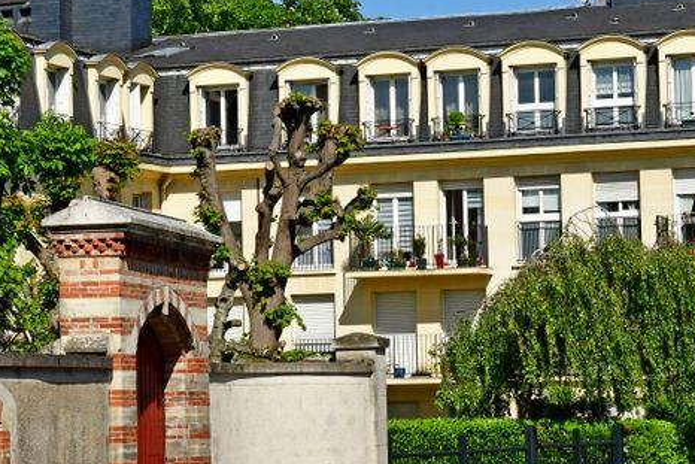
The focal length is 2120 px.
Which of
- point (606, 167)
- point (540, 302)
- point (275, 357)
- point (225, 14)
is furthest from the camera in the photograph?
point (225, 14)

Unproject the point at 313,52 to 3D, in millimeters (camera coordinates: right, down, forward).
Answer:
(-942, -5023, 59466)

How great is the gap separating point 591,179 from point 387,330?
7.15 m

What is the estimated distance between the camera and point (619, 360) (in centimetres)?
4101

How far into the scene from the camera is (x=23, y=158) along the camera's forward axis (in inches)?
1509

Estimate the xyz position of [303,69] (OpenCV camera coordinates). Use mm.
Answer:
(-1194, -4414, 57522)

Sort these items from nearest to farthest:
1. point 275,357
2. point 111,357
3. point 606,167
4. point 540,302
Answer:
point 111,357
point 275,357
point 540,302
point 606,167

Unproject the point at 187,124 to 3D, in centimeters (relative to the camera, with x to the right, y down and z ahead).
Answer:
(-444, -298, 5860)

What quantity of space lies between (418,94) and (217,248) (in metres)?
31.7

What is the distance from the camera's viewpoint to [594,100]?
2224 inches

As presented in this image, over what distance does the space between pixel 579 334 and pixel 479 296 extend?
17501mm

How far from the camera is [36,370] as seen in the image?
21422 millimetres

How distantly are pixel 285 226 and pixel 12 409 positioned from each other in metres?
14.3

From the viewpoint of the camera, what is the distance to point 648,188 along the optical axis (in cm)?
5647

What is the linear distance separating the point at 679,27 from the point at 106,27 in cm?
1667

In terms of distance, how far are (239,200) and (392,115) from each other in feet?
16.3

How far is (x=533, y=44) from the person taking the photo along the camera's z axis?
5632cm

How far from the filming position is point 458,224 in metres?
58.0

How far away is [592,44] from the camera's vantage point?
5597 centimetres

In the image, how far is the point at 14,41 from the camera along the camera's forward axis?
3854cm

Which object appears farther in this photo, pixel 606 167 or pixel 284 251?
pixel 606 167

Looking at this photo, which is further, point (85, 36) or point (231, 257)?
point (85, 36)

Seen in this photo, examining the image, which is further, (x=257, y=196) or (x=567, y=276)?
(x=257, y=196)
